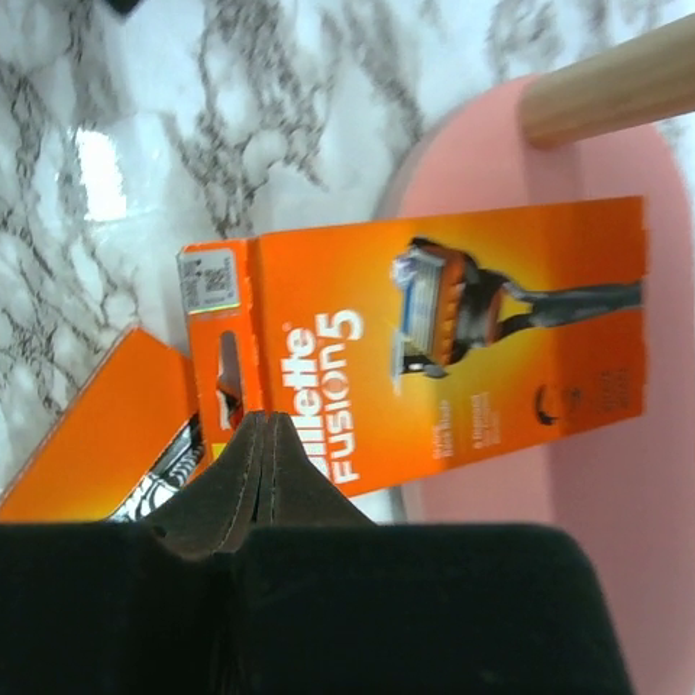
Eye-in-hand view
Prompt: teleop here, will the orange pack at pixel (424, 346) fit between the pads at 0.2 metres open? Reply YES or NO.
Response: YES.

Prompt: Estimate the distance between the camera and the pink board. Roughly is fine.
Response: 0.29 metres.

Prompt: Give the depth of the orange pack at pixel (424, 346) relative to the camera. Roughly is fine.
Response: 0.21 metres.

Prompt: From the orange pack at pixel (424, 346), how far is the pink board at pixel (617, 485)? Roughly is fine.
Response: 0.16 metres.

